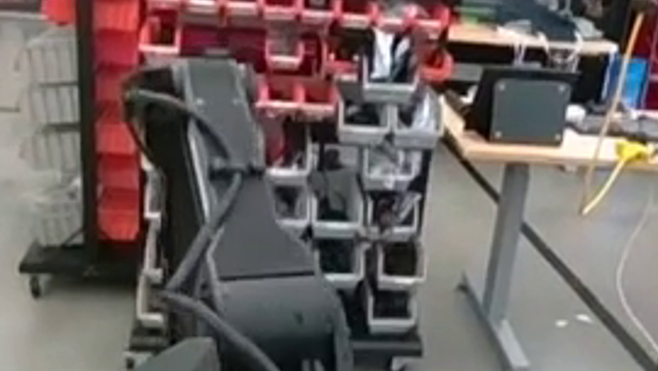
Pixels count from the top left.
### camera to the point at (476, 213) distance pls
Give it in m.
4.282 m

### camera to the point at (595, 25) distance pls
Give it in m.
5.742 m

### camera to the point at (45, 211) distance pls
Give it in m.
3.082 m

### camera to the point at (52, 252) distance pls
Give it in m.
3.023 m

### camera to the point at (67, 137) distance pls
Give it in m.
2.977 m

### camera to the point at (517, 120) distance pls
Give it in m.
2.540 m

